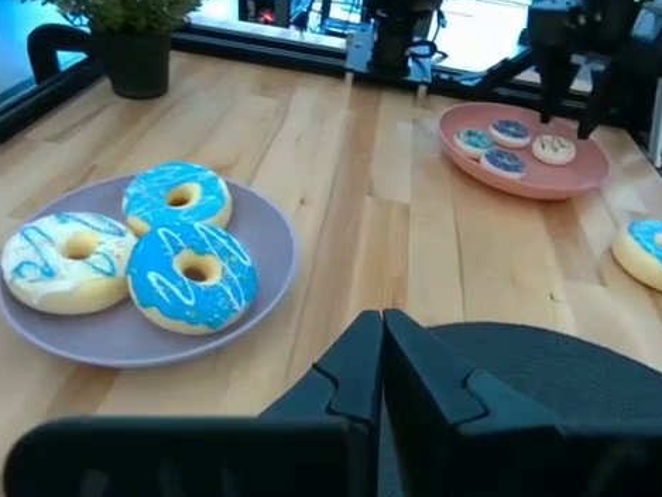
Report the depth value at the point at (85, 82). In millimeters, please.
565
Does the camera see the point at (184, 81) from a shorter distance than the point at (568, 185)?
Nope.
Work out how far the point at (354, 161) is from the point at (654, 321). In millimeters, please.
315
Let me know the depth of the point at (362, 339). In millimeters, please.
86
